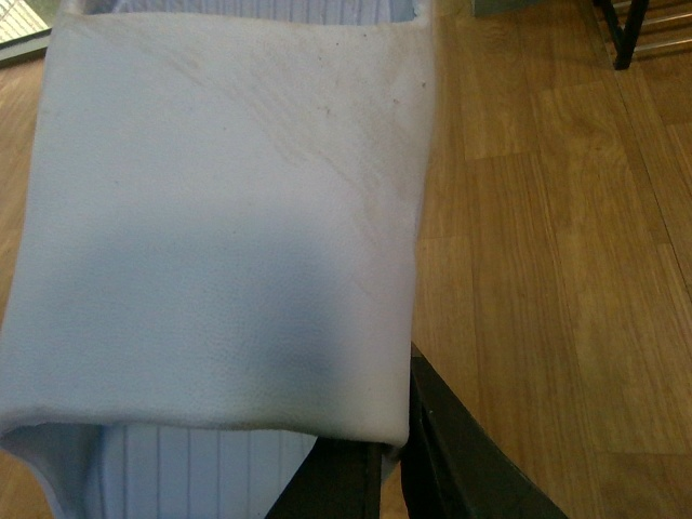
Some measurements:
**Could you estimate how much farther the spot at pixel 631,84 is from the camera than the spot at pixel 348,451, in cm? Return JSON.**
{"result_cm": 57.9}

**How far into the scene is the spot at pixel 81,307, counting from the camera, in cm? Return JSON.**
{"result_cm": 6.8}

**What is the depth value of the spot at pixel 687,220, in cm? Return JSON.**
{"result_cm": 51.8}

**how far away is the spot at pixel 655,197 from the camera in this shot
I need it in cm. Return JSON.**
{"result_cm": 54.4}

